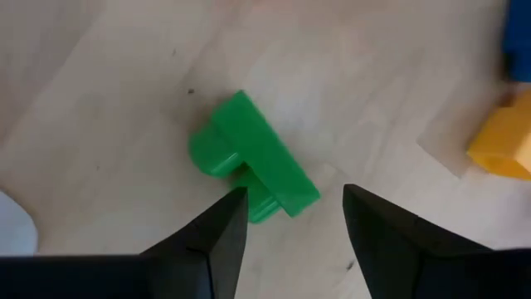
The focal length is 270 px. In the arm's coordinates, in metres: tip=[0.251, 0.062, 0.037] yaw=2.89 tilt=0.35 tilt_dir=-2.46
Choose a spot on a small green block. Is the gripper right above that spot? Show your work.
Small green block: pixel (248, 159)
Going straight down, the gripper lands at: (285, 190)
Gap right in the image ≈ -0.016 m
Gap up in the image ≈ 0.014 m
Image right, in the arm's axes = (cos(yaw), sin(yaw)) = (cos(2.89), sin(2.89)) = (-0.969, 0.249)
Image up, in the arm's axes = (-sin(yaw), cos(yaw)) = (-0.249, -0.969)
Move = gap right × image right + gap up × image up = -0.016 × (-0.969, 0.249) + 0.014 × (-0.249, -0.969) = (0.012, -0.018) m
Goal = tip + move = (0.251, 0.062) + (0.012, -0.018) = (0.263, 0.044) m
Length of the move = √(0.012² + (-0.018)²) = 0.022 m
Lined up (within 0.02 m)? 0.022 ≥ 0.02, so no
